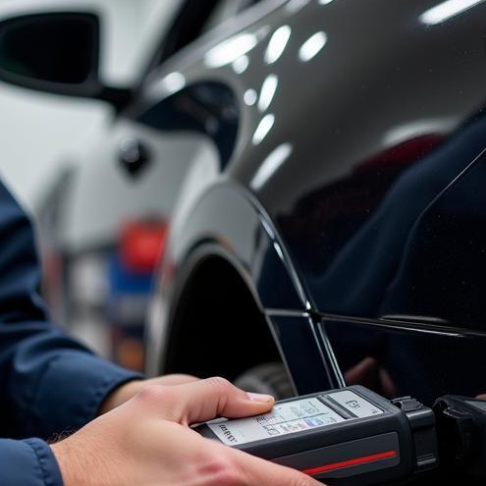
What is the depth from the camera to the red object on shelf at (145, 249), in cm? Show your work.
Edges: (142, 218), (142, 274)
Real size across the view ≈ 9.0 cm
Size in the image = 274 - 218 = 56 px
Focal length ≈ 1000 px
Distance from the camera = focal length · real size / size in the image = 1000 · 9.0 / 56 = 160.7 cm
